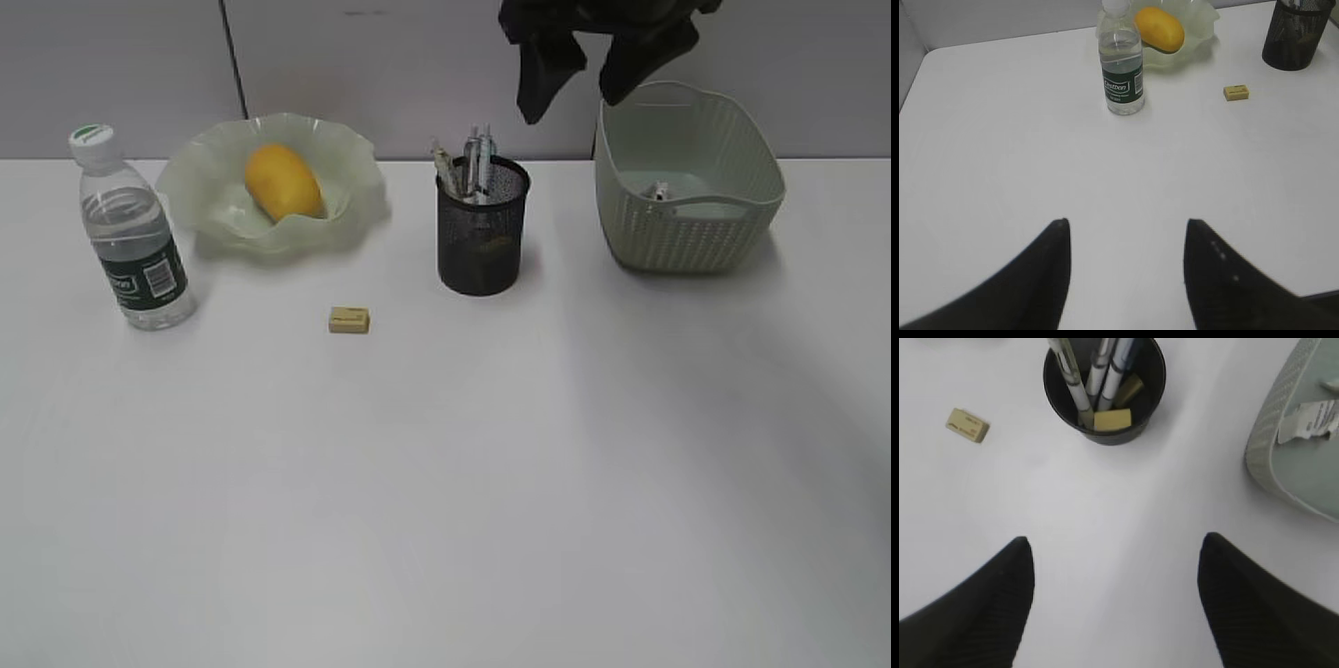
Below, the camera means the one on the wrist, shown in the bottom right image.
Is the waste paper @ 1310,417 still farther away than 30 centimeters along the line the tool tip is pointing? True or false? false
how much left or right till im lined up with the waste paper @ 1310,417 right 0.167 meters
